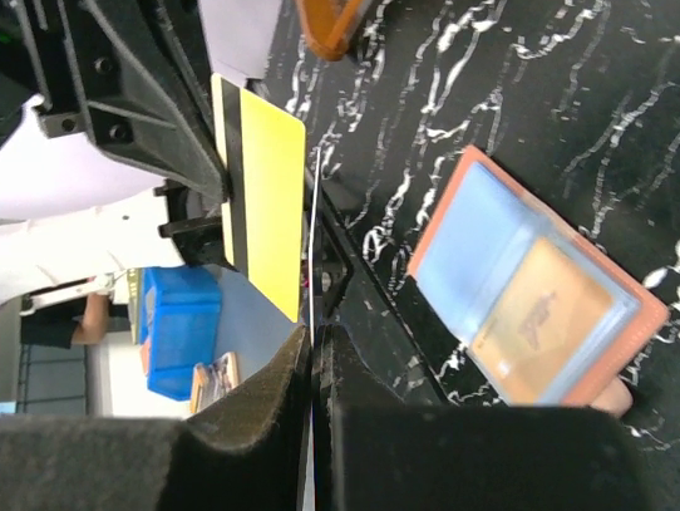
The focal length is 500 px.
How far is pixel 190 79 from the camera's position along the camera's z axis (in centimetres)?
19.7

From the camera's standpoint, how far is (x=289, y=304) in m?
0.194

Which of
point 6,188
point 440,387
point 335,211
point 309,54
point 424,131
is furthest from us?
point 6,188

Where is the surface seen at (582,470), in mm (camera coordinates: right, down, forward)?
(16, 14, 31)

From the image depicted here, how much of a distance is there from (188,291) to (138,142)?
634mm

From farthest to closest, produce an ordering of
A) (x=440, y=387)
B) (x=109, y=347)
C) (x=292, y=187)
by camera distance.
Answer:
(x=109, y=347), (x=440, y=387), (x=292, y=187)

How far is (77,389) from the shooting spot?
234.2 centimetres

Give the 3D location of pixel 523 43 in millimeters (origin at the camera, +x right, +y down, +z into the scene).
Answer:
(106, -122, 288)

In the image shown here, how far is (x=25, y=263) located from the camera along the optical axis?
0.424 metres

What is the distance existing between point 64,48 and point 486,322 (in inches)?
10.10

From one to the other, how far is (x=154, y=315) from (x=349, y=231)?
1.584 ft

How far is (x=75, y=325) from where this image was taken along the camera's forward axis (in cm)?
160.0

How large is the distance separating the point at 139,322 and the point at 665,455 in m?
1.040

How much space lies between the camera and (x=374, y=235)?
42.5 centimetres

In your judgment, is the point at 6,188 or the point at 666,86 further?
the point at 6,188

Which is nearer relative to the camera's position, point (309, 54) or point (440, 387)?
point (440, 387)

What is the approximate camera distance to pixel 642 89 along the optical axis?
226mm

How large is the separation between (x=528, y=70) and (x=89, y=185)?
621 millimetres

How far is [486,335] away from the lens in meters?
0.292

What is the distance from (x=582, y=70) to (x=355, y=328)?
279mm

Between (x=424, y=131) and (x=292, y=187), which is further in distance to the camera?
(x=424, y=131)

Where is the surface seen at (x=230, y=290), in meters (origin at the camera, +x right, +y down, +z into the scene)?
(-0.180, 0.058, 0.807)

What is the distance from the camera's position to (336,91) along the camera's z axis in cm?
49.4
